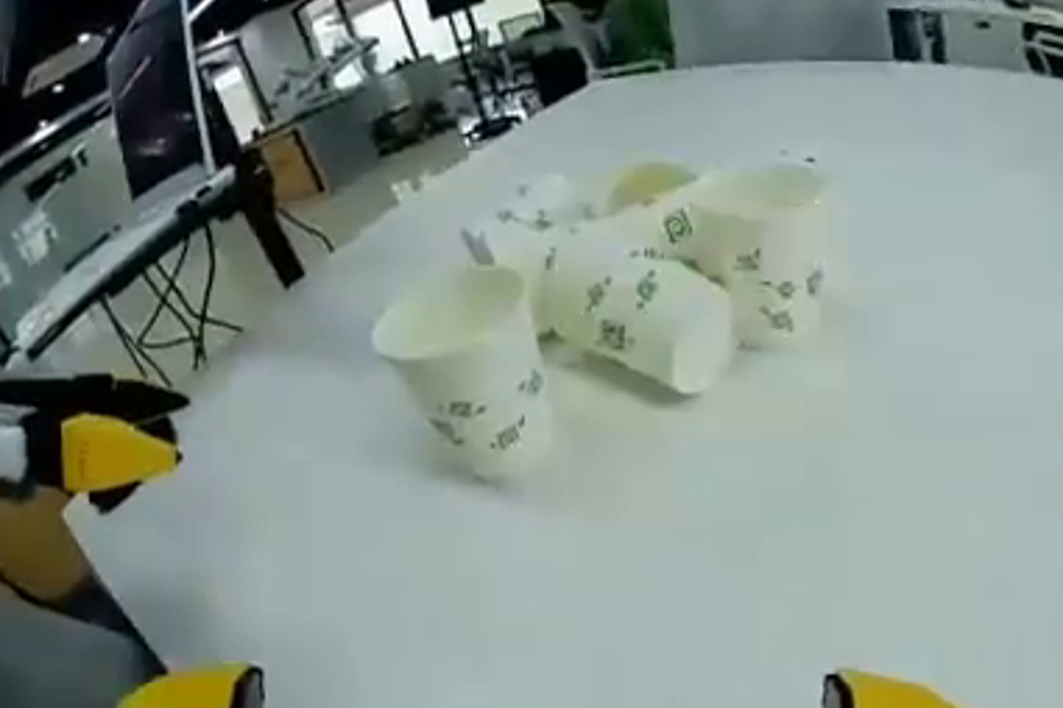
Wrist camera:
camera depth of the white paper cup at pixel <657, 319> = 26.4 cm
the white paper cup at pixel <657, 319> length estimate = 10.1 cm
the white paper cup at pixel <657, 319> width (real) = 5.3 cm
